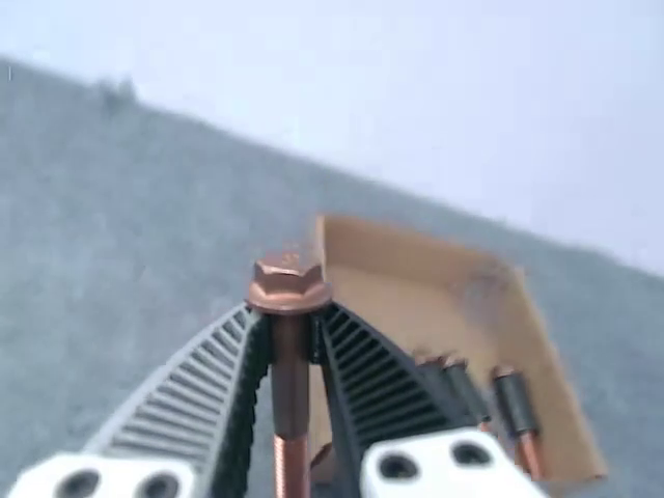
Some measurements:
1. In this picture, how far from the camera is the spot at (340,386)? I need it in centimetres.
about 9.4 centimetres
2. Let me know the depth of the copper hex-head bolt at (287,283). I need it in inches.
about 4.6 inches
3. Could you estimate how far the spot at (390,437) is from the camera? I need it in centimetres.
about 8.4 centimetres
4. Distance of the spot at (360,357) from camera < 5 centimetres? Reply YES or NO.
NO
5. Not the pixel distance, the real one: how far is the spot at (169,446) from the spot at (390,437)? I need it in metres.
about 0.038 metres
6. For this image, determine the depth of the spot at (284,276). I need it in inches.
about 4.6 inches
